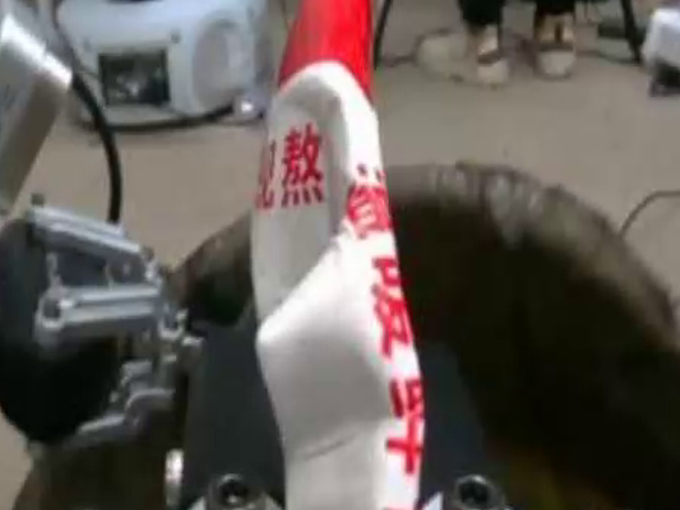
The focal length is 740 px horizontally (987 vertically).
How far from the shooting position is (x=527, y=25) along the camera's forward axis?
87.17 inches

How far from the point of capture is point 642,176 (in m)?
1.51

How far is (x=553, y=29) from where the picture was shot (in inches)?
76.78

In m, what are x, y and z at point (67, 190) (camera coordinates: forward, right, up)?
(1.564, -0.595, 0.106)

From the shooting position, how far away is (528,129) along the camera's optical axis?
1700mm

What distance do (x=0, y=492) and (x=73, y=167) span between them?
0.87 metres

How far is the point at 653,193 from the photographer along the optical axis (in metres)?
1.45

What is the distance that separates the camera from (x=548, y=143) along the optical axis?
163.7cm

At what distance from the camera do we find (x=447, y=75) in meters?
2.00

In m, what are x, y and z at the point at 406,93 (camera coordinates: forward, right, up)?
(1.918, 0.160, 0.301)

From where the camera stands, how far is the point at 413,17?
2375 millimetres

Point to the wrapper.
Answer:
[342, 283]
